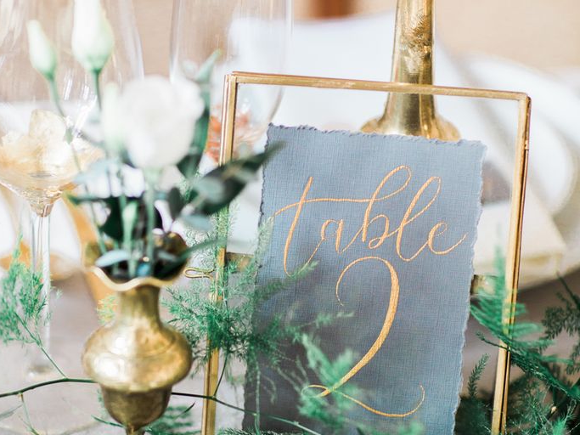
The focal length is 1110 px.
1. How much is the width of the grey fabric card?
Maybe 0.115 metres.
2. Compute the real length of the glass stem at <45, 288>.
Somewhere around 0.101 metres.
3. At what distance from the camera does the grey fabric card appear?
Somewhere near 0.601 metres.
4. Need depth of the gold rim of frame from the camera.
About 0.605 metres from the camera.
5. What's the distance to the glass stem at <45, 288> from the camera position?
It's 0.661 metres away.
